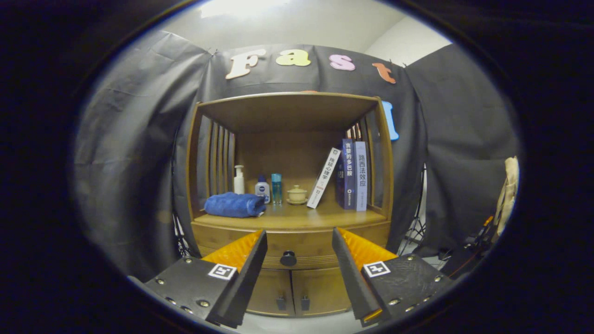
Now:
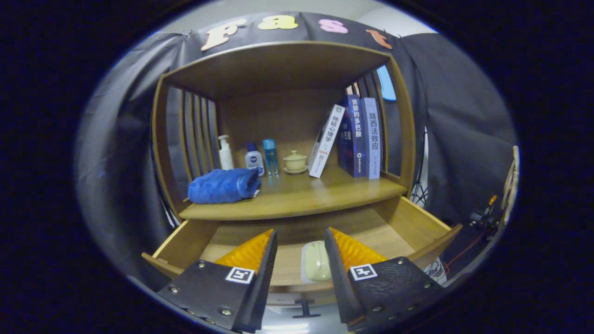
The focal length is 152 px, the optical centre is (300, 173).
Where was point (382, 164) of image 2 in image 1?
[368, 198]
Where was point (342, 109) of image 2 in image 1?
[338, 152]
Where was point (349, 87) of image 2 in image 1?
[348, 129]
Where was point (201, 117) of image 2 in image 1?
[223, 146]
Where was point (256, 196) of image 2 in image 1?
[260, 216]
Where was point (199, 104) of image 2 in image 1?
[222, 134]
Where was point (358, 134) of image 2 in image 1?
[349, 173]
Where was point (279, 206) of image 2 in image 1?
[277, 224]
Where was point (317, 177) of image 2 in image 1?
[313, 208]
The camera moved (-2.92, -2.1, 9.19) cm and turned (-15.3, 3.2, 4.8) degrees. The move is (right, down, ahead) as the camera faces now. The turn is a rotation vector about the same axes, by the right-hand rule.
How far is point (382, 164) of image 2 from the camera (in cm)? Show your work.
Same point in image 1: (368, 198)
Lens distortion: too large to triangulate
Estimated depth ≈ 39.5 cm
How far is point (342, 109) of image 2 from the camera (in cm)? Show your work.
Same point in image 1: (338, 152)
Lens distortion: too large to triangulate
Estimated depth ≈ 40.1 cm
